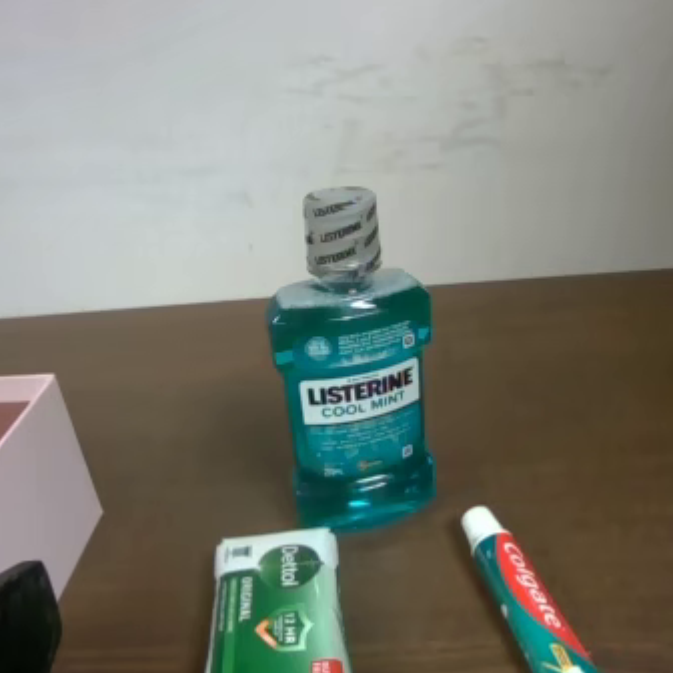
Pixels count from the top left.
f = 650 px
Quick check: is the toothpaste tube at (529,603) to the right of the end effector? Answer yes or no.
yes

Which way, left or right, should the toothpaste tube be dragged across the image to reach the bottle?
left

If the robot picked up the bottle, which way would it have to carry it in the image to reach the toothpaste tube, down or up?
down

